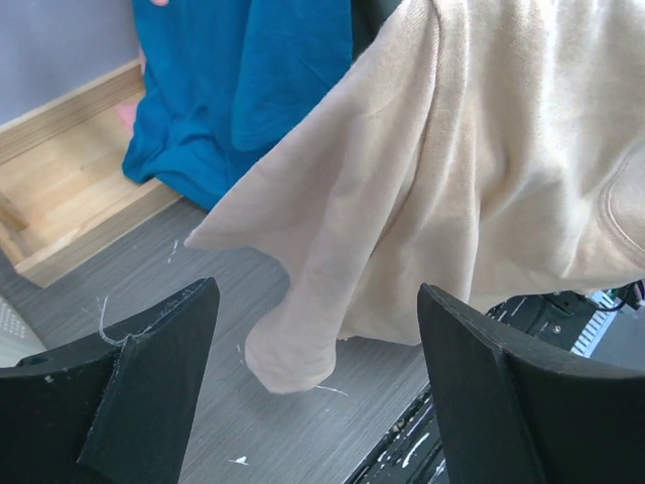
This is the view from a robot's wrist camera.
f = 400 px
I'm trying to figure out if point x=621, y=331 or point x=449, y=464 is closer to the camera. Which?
Looks like point x=449, y=464.

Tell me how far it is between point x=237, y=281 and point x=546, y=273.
The distance is about 38.2cm.

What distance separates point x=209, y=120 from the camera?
It's roughly 53.6cm from the lens.

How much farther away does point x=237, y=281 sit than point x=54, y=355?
Approximately 46.8cm.

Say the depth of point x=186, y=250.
About 56.2cm.

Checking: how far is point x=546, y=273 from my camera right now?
Close to 29.8cm.

